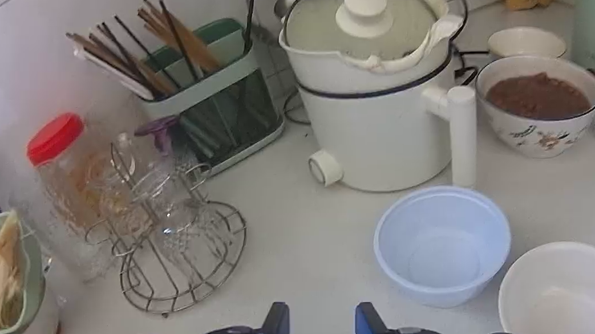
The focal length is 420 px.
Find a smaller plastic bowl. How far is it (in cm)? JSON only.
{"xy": [441, 243], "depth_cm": 40.0}
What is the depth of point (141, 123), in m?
0.495
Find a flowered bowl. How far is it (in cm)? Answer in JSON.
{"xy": [535, 137], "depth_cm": 39.9}
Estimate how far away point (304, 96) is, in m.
0.428
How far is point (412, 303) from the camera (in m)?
0.362
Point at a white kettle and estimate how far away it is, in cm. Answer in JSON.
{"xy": [368, 50], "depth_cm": 38.2}
